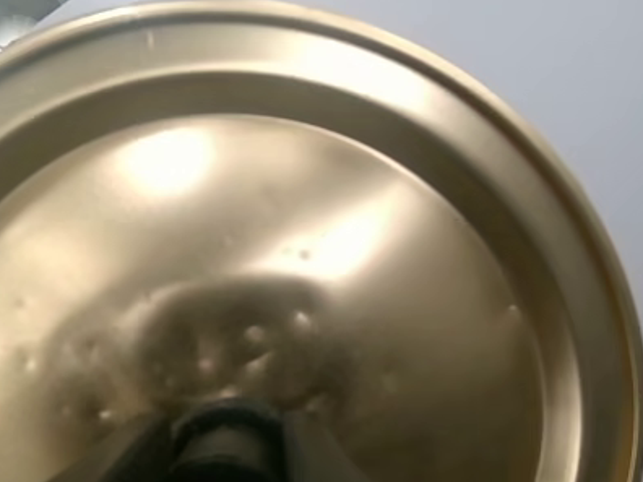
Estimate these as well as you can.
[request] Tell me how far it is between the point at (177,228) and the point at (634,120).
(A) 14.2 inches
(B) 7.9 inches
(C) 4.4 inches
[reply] A
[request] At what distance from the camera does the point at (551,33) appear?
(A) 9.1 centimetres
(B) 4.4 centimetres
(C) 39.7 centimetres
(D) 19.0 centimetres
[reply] C
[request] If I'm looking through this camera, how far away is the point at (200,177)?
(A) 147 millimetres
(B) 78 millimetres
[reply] A
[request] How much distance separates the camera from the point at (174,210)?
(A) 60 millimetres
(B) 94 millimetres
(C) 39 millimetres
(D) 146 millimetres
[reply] D
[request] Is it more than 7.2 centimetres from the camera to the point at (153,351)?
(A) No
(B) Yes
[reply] B
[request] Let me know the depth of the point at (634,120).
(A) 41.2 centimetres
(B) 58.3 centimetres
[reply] A
